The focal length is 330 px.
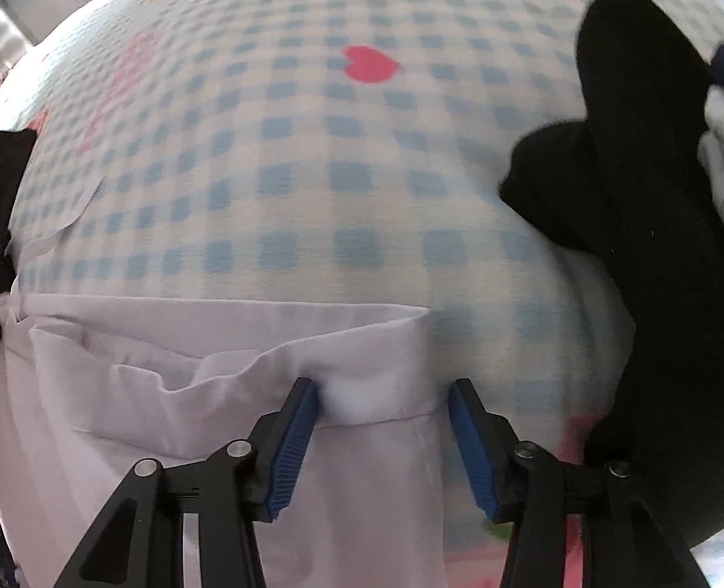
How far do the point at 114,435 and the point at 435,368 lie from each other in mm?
168

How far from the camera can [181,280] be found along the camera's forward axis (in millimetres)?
147

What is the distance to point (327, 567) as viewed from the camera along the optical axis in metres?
0.104

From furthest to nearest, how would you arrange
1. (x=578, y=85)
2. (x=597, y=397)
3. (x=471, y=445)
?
(x=578, y=85)
(x=597, y=397)
(x=471, y=445)

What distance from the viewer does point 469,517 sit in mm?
113

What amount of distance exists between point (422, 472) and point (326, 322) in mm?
71

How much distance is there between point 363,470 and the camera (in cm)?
11.6

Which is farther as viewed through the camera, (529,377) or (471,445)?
(529,377)

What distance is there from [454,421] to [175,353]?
0.413ft

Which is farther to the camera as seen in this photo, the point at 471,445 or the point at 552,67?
the point at 552,67

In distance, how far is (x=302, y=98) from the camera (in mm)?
167

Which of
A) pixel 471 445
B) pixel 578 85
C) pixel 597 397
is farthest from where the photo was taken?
pixel 578 85

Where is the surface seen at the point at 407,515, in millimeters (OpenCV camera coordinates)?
(17, 88, 108)

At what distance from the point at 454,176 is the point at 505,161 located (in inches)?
1.16

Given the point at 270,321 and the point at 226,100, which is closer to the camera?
the point at 270,321

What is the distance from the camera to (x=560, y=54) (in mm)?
158

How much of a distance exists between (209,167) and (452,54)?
16.6cm

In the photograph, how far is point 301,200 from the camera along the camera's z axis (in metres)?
0.146

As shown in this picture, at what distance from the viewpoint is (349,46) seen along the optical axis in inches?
7.02

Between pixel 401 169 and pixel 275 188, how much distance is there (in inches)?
2.42

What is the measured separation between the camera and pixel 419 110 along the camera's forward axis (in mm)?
159

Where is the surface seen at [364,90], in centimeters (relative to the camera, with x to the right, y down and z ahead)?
(0.0, -11.9, 16.7)

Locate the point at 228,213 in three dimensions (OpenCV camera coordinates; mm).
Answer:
(-67, -40, 150)
